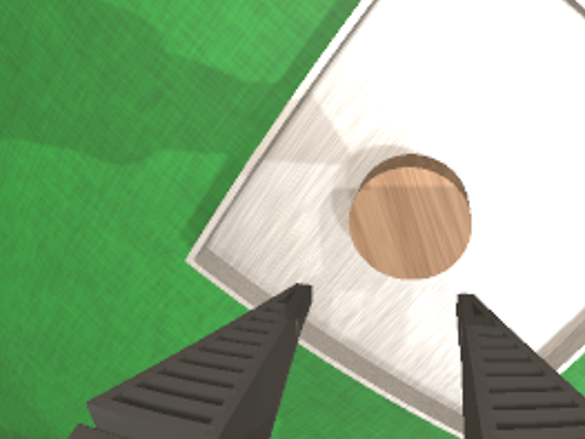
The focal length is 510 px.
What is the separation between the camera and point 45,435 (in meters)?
0.427

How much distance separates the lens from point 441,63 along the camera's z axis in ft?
0.674

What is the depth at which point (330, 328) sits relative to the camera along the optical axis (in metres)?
0.275

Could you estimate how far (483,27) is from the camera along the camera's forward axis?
19.4 cm

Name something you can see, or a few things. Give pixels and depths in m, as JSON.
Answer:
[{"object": "tray", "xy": [517, 139], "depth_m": 0.209}, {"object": "cylinder", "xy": [410, 217], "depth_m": 0.215}]

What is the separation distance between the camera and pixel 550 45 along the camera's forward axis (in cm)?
18.8

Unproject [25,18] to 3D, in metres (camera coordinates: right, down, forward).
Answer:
(-0.167, -0.108, 0.262)

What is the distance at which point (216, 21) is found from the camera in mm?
230

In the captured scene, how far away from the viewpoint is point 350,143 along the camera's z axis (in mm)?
231

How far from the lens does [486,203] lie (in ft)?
0.736
